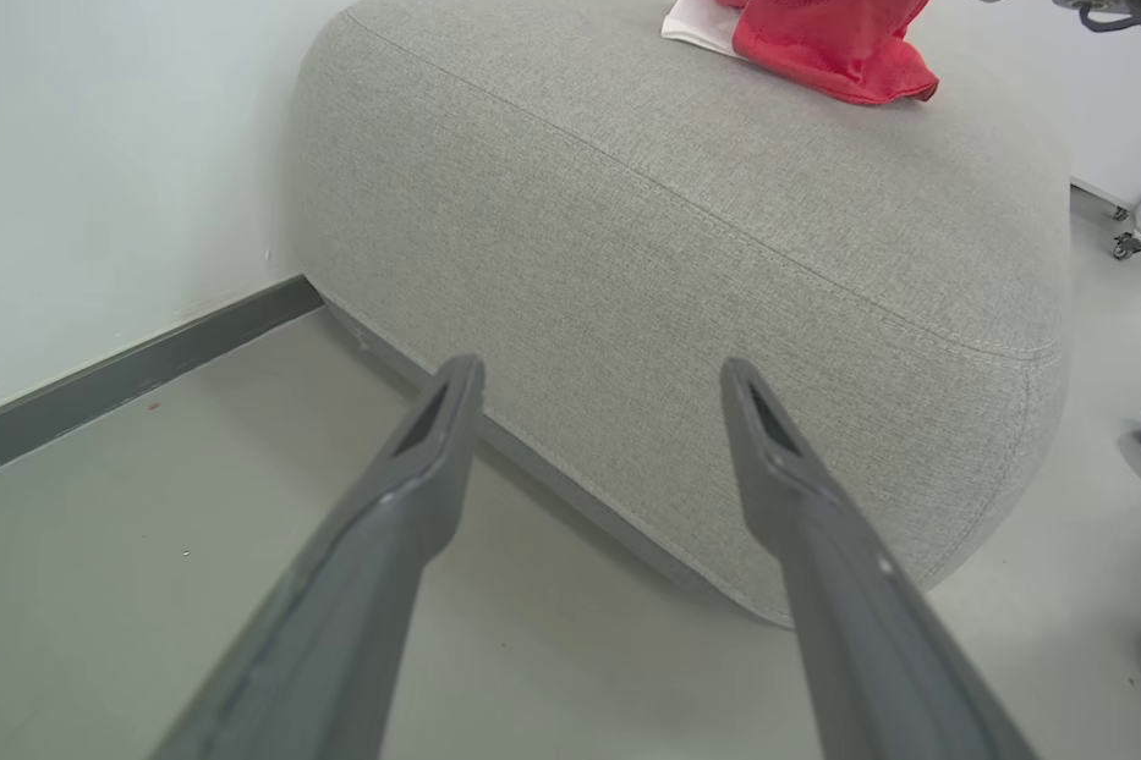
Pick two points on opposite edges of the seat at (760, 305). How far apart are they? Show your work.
True span ≈ 54.7 cm
Opposite edges: (285, 210), (1068, 367)
Span in the image = √((1068 − 285)² + (367 − 210)²) = 799 px
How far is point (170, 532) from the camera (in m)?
0.442
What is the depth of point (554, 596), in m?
0.484
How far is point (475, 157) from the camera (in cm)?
36.6
